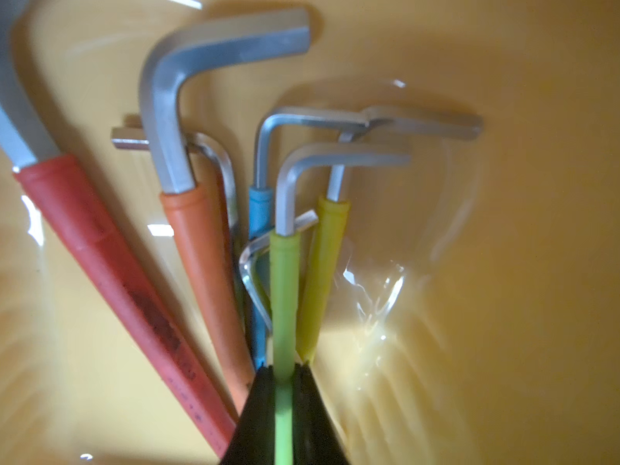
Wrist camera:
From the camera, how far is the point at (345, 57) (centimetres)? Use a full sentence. The point at (345, 57) appears at a camera distance of 6.8 centimetres.
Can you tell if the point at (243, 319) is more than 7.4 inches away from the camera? No
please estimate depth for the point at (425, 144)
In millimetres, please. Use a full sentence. Seen from the camera, the point at (425, 144) lies at a depth of 80 millimetres.
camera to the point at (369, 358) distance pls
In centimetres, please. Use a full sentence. In this image, the depth of the point at (369, 358) is roughly 11.9 centimetres.
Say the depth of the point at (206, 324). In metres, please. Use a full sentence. From the lens, the point at (206, 324) is about 0.087 metres away.
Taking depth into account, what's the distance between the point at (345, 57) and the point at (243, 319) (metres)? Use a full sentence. The distance separating the point at (345, 57) and the point at (243, 319) is roughly 0.088 metres.
